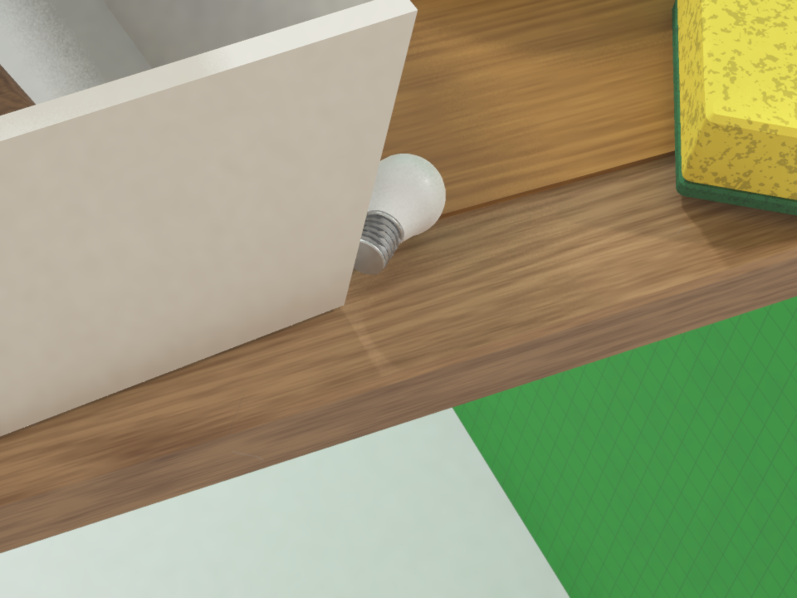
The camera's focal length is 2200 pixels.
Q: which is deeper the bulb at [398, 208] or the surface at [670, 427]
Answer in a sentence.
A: It would be the surface at [670, 427].
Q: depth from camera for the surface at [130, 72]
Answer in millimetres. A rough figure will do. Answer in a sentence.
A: The depth is 693mm.
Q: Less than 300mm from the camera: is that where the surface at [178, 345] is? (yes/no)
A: no
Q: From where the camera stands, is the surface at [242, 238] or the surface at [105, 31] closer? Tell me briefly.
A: Closer: the surface at [242, 238]
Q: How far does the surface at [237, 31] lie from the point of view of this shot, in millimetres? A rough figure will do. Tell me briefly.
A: Around 635mm.
